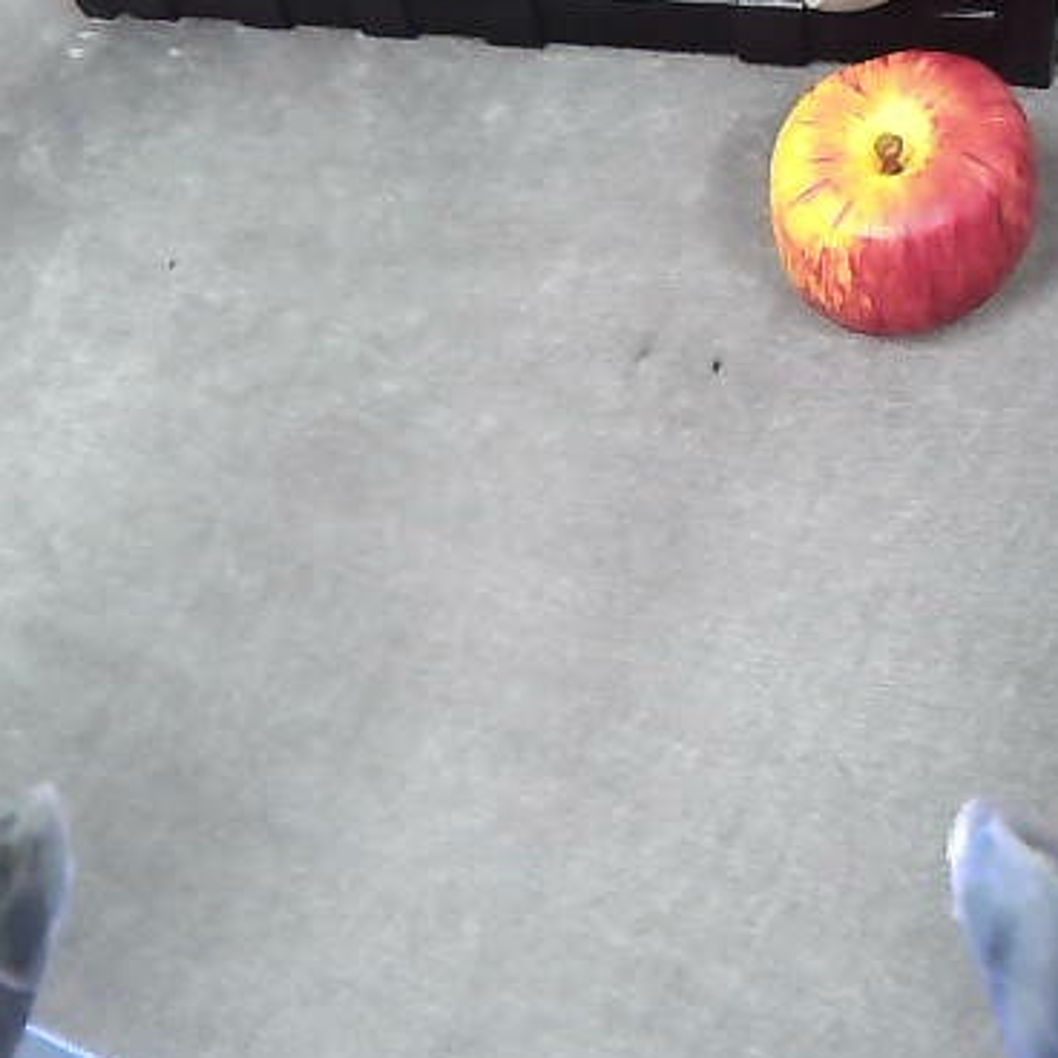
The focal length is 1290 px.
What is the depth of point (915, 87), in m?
0.339
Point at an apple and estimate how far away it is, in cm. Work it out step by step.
Position in the image: (904, 159)
Edges: (904, 53), (904, 332)
Apparent size = 332 − 53 = 279 px
True size ≈ 7.3 cm
Distance = focal length × true size / apparent size = 1290 × 7.3 / 279 = 33.8 cm
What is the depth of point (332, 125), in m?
0.492
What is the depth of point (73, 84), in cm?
54.8
